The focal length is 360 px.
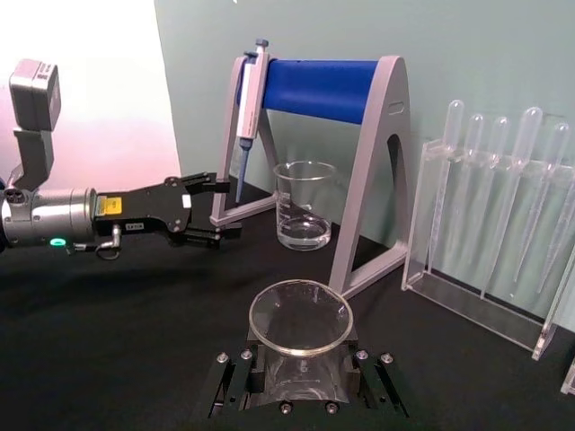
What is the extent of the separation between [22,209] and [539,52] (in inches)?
19.95

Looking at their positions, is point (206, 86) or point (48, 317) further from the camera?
point (206, 86)

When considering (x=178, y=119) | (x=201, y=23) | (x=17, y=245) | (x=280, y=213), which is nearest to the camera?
(x=17, y=245)

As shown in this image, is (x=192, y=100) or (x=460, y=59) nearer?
(x=460, y=59)

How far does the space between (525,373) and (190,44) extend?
34.67 inches

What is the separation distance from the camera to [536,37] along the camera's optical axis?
0.33 m

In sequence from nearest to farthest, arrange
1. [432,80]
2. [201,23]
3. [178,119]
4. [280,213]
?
[432,80]
[280,213]
[201,23]
[178,119]

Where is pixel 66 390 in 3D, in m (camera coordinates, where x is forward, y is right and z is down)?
(0.317, -0.198, 0.158)

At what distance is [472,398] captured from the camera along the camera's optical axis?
305 mm

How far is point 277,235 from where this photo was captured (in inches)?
22.01

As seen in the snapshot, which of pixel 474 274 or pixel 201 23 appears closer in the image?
pixel 474 274

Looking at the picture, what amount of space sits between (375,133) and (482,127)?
0.10 meters

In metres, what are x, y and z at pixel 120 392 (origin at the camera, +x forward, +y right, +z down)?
(0.315, -0.148, 0.159)

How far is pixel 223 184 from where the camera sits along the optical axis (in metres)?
0.43

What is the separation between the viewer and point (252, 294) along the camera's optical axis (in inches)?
17.31

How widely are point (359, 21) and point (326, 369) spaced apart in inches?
18.39

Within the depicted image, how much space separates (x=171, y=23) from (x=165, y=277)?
2.324 feet

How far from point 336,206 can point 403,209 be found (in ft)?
0.51

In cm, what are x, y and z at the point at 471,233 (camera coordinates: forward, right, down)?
(42.6, 22.5, 2.2)

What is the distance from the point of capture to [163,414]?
296mm

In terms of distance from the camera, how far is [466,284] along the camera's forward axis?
0.45 metres

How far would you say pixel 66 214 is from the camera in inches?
13.29

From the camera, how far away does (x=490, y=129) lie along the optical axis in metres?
0.34
